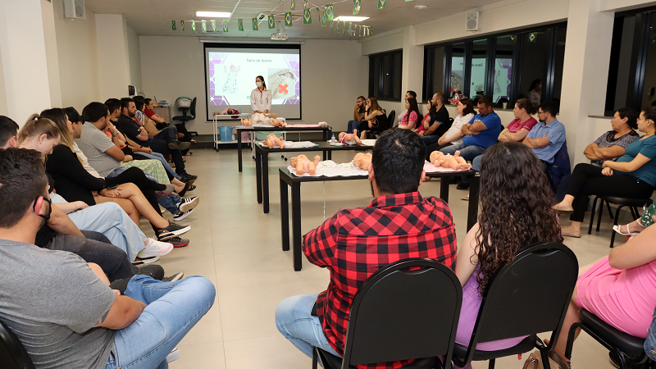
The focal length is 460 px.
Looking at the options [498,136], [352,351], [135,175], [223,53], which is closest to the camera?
[352,351]

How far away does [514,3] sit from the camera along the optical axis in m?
6.60

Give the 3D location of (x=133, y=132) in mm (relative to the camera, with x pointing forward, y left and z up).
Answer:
(5879, 2475, 662)

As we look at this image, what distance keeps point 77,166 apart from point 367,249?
8.40 ft

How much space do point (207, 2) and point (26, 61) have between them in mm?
3110

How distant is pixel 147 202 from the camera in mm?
3711

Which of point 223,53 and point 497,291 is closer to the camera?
point 497,291

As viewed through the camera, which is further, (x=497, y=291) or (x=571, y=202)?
(x=571, y=202)

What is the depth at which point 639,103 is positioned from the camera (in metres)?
5.29

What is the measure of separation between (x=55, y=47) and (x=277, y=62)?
788 centimetres

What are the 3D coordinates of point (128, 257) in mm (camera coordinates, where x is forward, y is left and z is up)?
(2781, 1200, -436)

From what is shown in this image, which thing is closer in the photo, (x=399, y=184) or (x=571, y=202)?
(x=399, y=184)

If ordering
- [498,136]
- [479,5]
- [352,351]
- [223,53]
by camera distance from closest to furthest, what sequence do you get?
[352,351] → [498,136] → [479,5] → [223,53]

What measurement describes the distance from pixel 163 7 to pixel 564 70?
5.89 metres

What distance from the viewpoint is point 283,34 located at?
419 inches

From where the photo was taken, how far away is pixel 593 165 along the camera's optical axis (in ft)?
13.8

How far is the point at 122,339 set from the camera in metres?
1.52

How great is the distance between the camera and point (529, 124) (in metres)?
5.41

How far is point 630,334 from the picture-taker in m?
1.66

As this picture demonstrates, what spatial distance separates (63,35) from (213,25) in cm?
224

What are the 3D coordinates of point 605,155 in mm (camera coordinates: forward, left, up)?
(4227, -2536, 266)

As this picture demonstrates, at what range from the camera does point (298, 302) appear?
175cm

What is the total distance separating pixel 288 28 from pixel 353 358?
9680 mm
